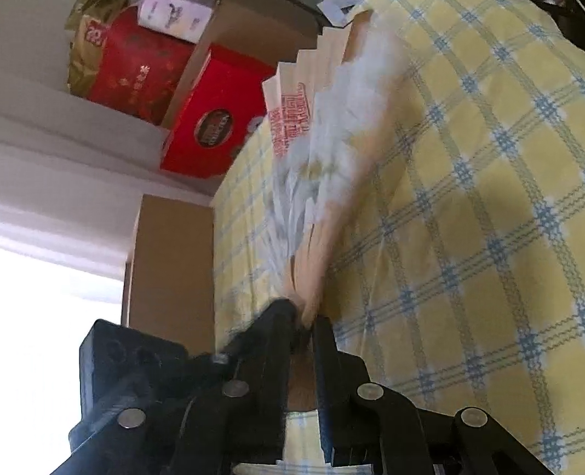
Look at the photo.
Input: How far into the scene is point (325, 303), counting from the camera?
A: 9 inches B: 20 inches
Output: A
Input: Please tell me the depth of point (29, 285) as seen from the camera.
A: 14 inches B: 20 inches
Output: B
Input: Which of these two is further from the camera: point (82, 76), point (279, 76)?
A: point (279, 76) B: point (82, 76)
Output: B
Input: distance camera point (515, 132)
A: 11 inches B: 5 inches
Output: B
Input: what is distance of point (390, 347) to the camera
A: 7 inches B: 2 inches C: 3 inches D: 15 inches
Output: A
Input: Range to point (548, 124)?
A: 2 inches B: 5 inches
Output: B
Input: Can you estimate how far point (515, 132) is from point (390, 347)?
A: 5 inches B: 8 inches
Output: A
Input: Measure point (325, 303) to point (82, 76), straight line.
A: 19 inches B: 7 inches C: 12 inches D: 31 inches
Output: D
